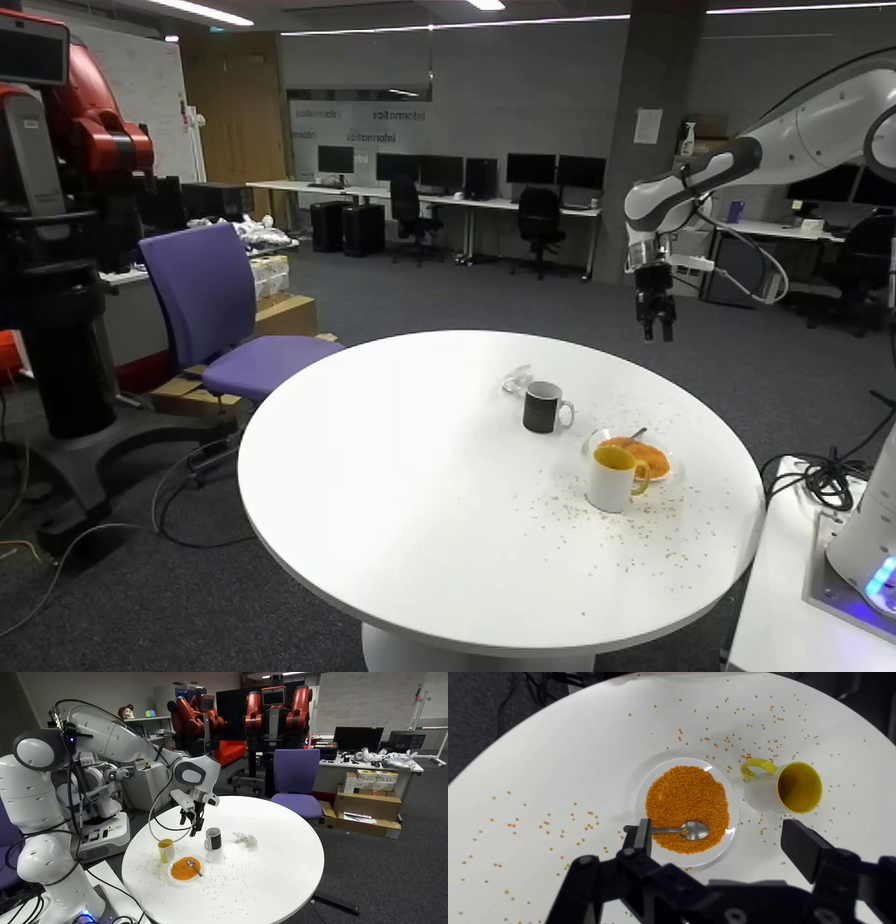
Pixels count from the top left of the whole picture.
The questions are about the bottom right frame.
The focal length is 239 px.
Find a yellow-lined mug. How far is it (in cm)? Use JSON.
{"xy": [771, 789], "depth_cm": 37.2}
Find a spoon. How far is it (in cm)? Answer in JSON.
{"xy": [694, 831], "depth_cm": 41.5}
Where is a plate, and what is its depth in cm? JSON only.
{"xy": [693, 860], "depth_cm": 41.2}
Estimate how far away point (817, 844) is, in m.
0.120
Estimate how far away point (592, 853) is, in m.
0.391
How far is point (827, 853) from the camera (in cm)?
11.3
